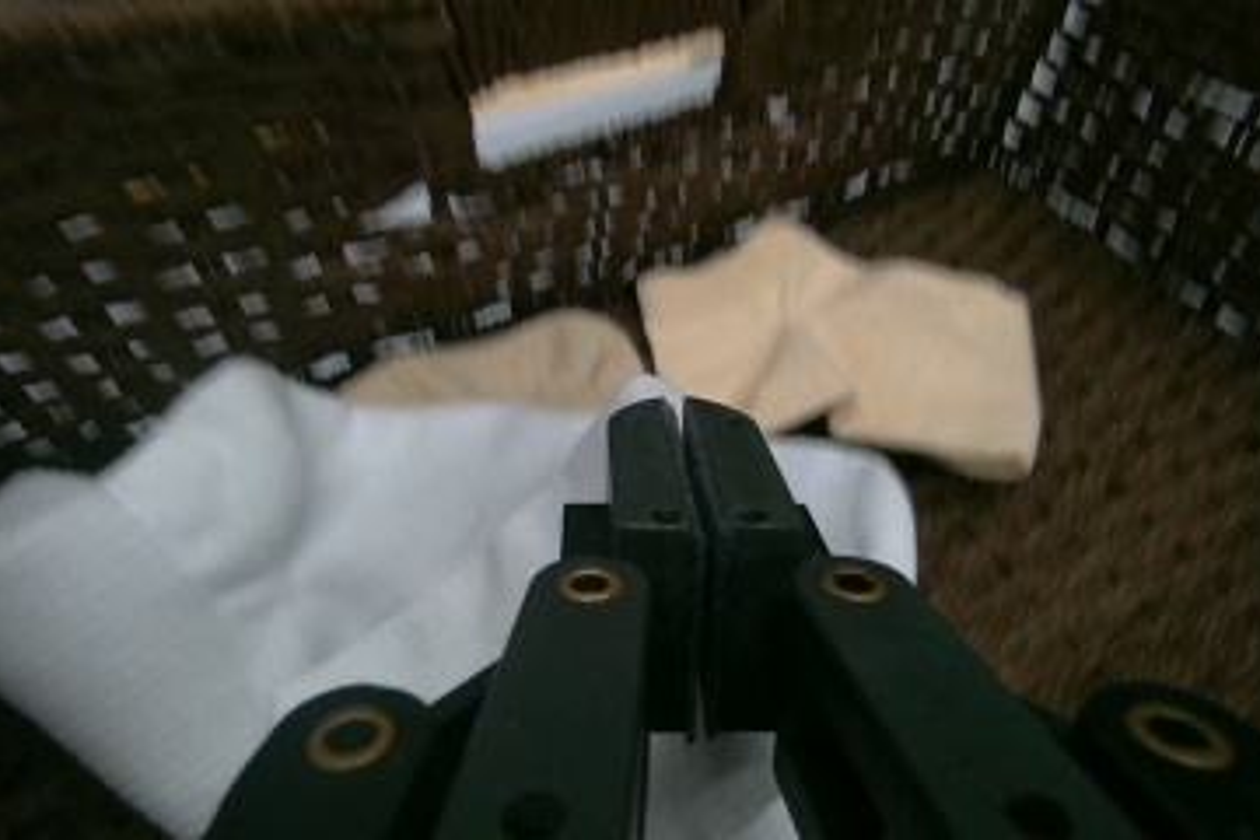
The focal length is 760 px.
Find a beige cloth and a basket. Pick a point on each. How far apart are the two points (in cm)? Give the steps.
Beige cloth: pixel (799, 330), depth ≈ 23.4 cm
Basket: pixel (127, 159), depth ≈ 15.2 cm
Offset across the image ≈ 15.9 cm
Depth offset = 23.4 - 15.2 = 8.2 cm
Straight-line distance = sqrt(offset across the image^2 + depth offset^2) = sqrt(15.9^2 + 8.2^2) = 17.9 cm
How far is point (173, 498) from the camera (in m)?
0.147
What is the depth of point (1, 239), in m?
0.151
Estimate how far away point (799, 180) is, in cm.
25.8
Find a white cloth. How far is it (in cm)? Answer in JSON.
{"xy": [302, 551], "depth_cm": 16.3}
